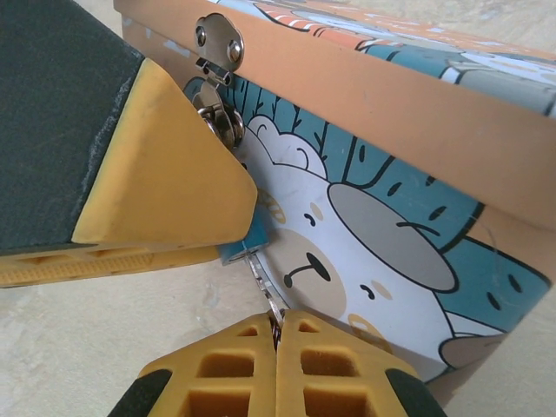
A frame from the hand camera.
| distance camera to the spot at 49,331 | 0.20 meters |
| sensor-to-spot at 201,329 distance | 0.18 meters |
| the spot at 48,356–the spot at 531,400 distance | 0.23 meters |
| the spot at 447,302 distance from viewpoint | 0.06 meters |
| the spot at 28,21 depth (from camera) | 0.06 meters |
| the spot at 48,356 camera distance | 0.19 meters |
